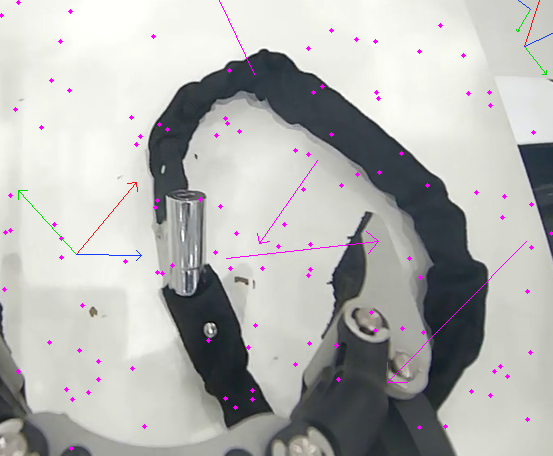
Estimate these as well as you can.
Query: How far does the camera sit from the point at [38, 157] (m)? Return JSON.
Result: {"result_m": 0.193}
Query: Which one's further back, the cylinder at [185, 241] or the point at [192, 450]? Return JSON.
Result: {"result": "cylinder at [185, 241]"}
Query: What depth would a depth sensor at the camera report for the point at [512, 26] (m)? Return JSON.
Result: {"result_m": 1.445}
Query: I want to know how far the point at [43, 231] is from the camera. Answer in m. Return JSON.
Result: {"result_m": 0.186}
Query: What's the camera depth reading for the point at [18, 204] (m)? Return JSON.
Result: {"result_m": 0.183}
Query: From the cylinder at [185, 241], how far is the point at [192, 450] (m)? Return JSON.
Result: {"result_m": 0.122}
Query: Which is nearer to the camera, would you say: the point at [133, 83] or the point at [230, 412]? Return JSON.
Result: {"result": "point at [230, 412]"}
